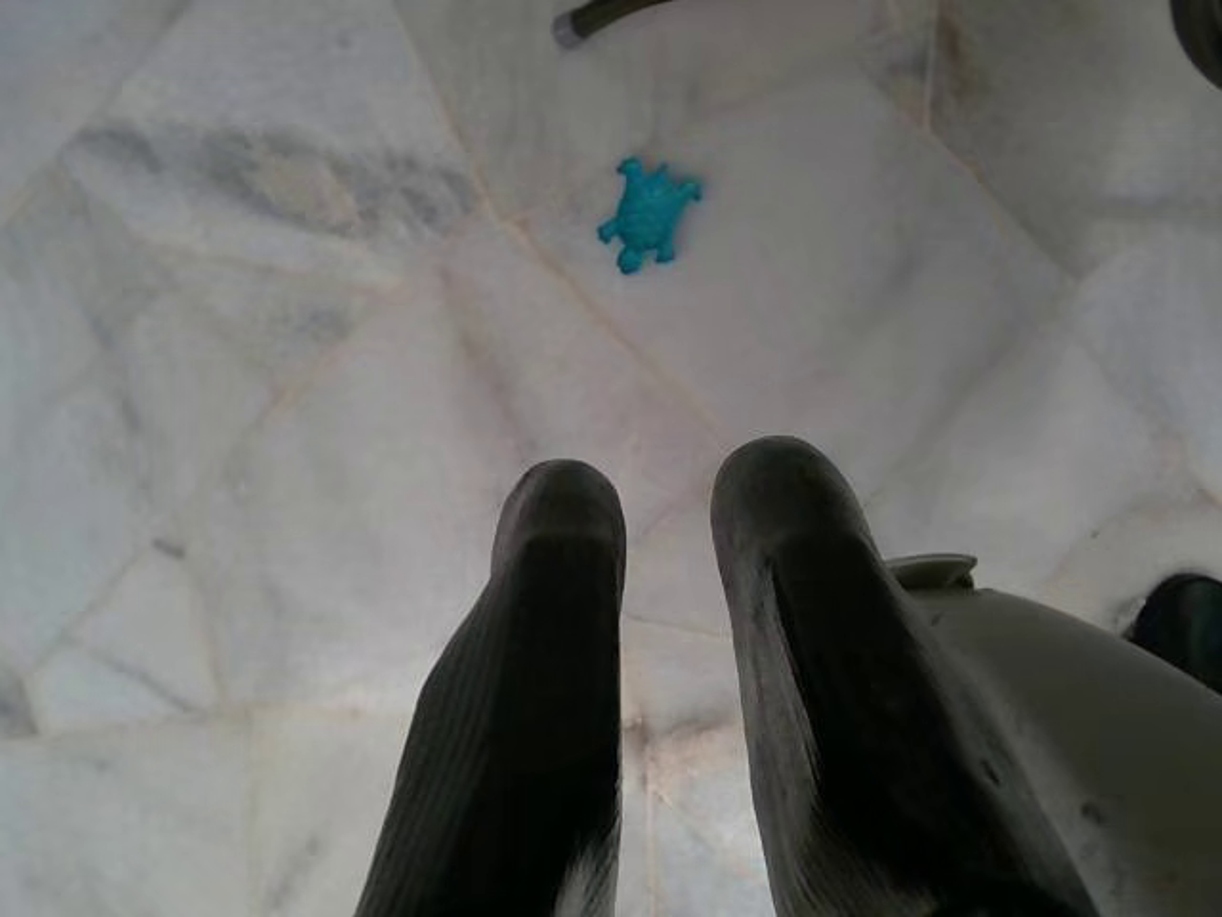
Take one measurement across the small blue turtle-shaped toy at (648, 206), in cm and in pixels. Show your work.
Real span ≈ 9.2 cm
Opposite edges: (621, 270), (666, 167)
Span in the image = √((666 − 621)² + (270 − 167)²) = 112 px
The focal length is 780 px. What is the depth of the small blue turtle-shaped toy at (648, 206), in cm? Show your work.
Distance from the camera = focal length × real span ÷ span in the image = 780 × 9.2 ÷ 112 = 64.1 cm
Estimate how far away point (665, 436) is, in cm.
65.6
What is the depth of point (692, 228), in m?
0.649
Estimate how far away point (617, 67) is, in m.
0.657
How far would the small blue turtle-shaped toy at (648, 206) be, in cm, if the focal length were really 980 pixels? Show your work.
Distance from the camera = focal length × real span ÷ span in the image = 980 × 9.2 ÷ 112 = 80.5 cm
